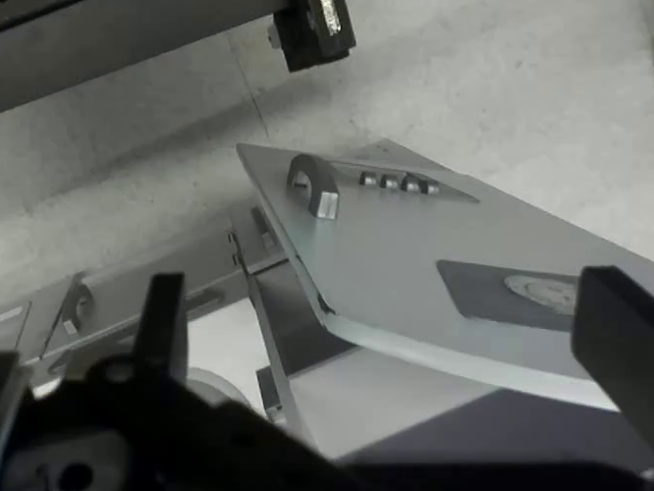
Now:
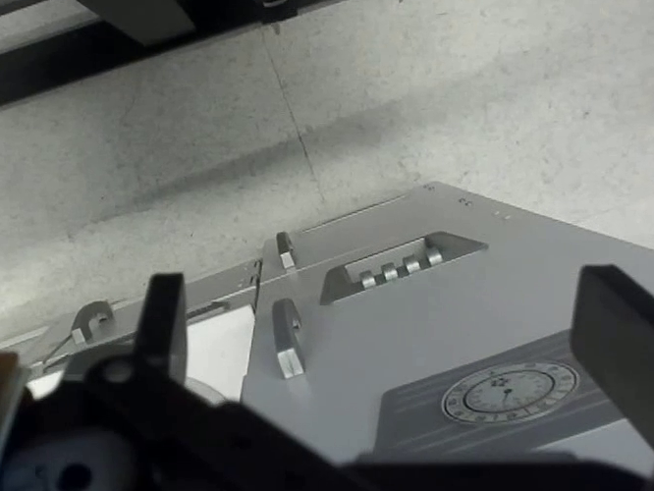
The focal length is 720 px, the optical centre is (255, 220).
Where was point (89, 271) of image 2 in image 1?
[51, 244]
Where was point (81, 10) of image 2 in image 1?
out of view
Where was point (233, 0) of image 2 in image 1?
out of view
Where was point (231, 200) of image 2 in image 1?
[188, 166]
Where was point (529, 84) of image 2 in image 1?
[468, 38]
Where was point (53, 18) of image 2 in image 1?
out of view
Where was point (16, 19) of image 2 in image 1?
out of view
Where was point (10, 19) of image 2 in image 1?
out of view
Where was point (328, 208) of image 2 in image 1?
hidden
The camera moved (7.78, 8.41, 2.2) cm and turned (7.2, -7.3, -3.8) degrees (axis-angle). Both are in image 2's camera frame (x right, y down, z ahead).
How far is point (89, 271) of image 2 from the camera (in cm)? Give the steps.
Match in image 1: (51, 244)
Lens distortion: small
Corrected for the turn = (51, 244) rotated by (-7.2, 7.3, 3.8) degrees = (141, 323)
Parallax in x = 141 - 89 = 52 px
Pixels from centre = 141 - 255 = -114 px
Depth = (focal length * move right - pixels from centre * move ahead) / parallax = (720 * 7.78 - (-114) * 2.2) / 52 = (5601.6 - (-250.8)) / 52 = 5852.4 / 52 = 112.5 cm
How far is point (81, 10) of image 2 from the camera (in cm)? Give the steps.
Match in image 1: out of view, so can't triangulate
Estimated depth ≈ 107.4 cm
